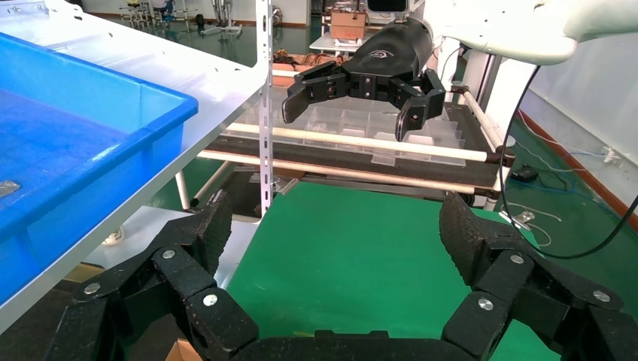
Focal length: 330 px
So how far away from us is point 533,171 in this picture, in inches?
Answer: approx. 93.3 in
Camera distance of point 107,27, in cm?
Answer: approx. 64.1 cm
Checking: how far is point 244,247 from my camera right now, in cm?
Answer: approx. 81.3 cm
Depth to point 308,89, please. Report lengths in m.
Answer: approx. 0.316 m
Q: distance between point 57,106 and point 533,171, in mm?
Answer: approx. 2721 mm
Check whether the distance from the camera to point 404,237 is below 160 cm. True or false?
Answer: true
